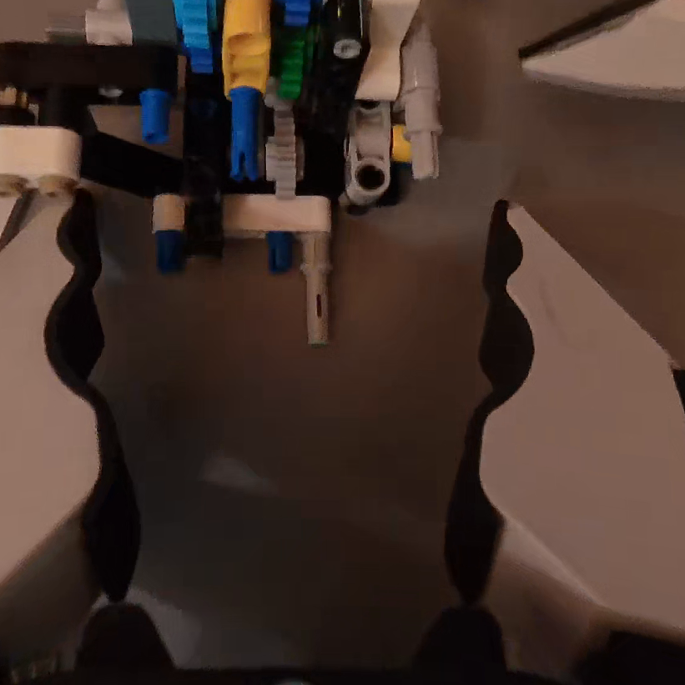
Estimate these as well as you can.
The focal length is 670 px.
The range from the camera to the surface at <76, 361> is 8.9 cm.
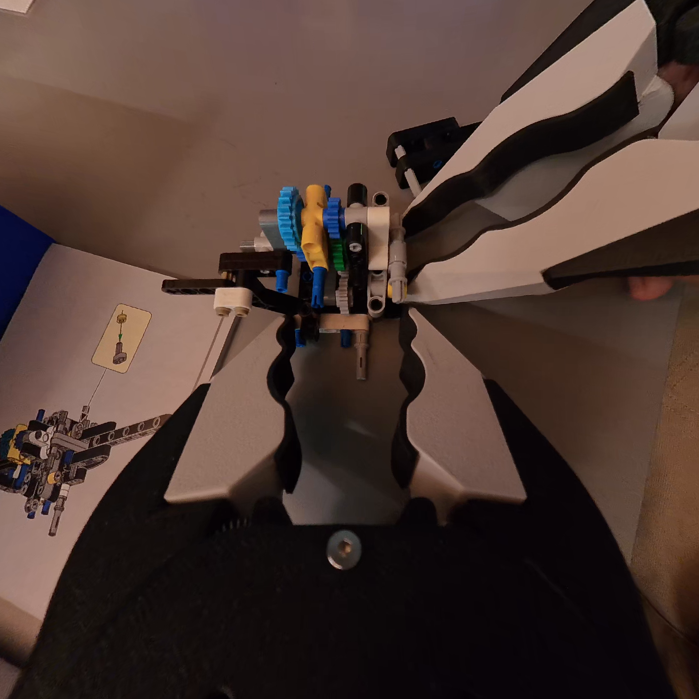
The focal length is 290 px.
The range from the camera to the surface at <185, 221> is 17.6 cm.
